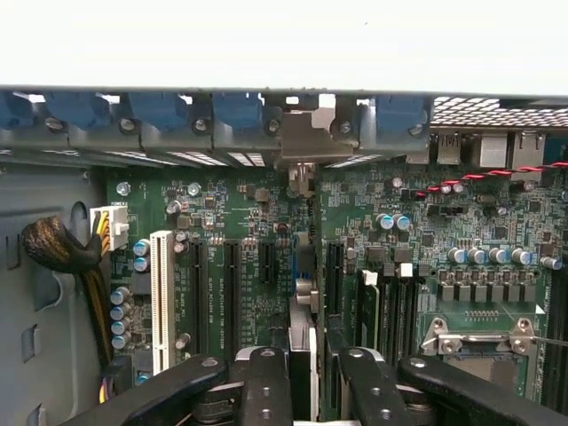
**Question:** Work out how far the surface at (x=96, y=86) is from the camera's viewpoint.
**Answer:** 2.2 inches

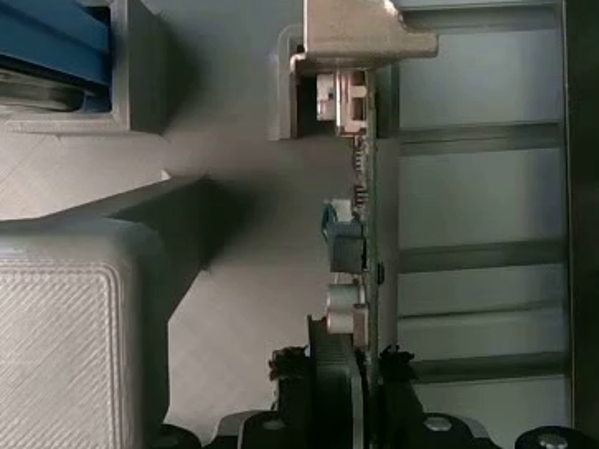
**Question:** Work out how far the surface at (x=476, y=182) is from the camera's viewpoint.
**Answer:** 8.6 inches

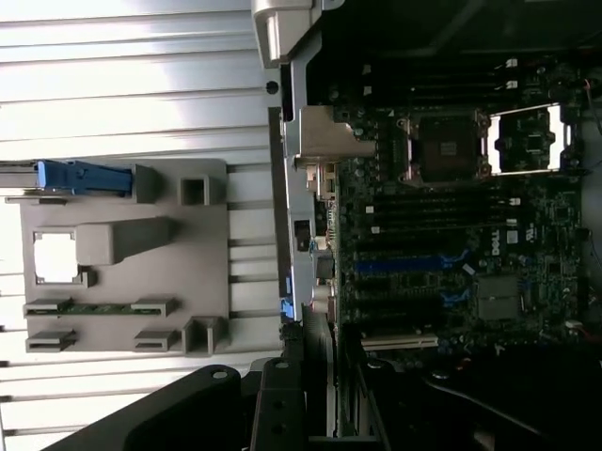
**Question:** Work out how far the surface at (x=256, y=326) is from the camera's viewpoint.
**Answer:** 16.1 inches

